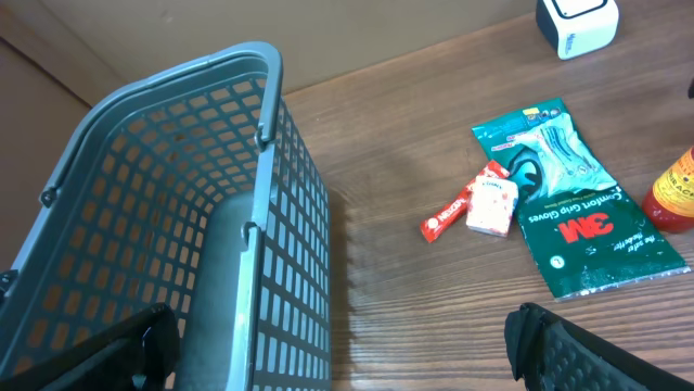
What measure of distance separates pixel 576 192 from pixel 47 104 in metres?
0.821

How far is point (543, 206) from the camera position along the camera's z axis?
1.536ft

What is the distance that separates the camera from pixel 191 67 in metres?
0.438

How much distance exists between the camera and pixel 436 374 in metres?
0.428

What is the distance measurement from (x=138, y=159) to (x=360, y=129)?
37.7 cm

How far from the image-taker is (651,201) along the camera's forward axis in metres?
0.414

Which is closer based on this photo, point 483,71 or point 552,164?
point 552,164

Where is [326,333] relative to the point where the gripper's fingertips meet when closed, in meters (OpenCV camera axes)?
(-0.026, 0.145, 0.363)

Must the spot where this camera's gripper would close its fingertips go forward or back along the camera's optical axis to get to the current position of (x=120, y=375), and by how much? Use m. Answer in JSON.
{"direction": "back", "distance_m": 0.020}

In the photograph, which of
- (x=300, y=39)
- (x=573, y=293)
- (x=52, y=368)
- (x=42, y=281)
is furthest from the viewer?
(x=300, y=39)

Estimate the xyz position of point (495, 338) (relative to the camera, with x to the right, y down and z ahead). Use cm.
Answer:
(17.9, 17.2, 42.6)

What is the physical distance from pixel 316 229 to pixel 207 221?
0.950 feet

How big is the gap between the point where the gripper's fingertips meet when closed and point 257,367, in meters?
0.206

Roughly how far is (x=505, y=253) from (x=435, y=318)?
129 millimetres

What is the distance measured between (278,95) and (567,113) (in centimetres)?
41.6

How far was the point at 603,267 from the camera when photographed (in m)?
0.411

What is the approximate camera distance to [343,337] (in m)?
0.489

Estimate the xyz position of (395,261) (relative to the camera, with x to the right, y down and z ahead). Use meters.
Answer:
(0.069, 0.094, 0.518)

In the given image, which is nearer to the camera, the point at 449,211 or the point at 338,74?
the point at 449,211

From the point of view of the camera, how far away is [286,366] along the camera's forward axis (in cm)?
32.3

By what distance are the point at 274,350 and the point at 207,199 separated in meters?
0.422

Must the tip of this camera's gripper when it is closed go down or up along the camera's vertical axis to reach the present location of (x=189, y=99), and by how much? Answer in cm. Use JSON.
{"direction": "up", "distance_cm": 16.5}

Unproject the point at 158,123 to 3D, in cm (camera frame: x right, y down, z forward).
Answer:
(-27.3, -10.6, 50.5)

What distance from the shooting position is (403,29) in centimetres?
69.8

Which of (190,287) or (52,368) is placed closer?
(52,368)

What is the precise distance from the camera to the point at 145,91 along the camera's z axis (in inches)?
18.21

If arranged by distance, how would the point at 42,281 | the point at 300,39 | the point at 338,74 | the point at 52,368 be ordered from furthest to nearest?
the point at 338,74
the point at 300,39
the point at 42,281
the point at 52,368
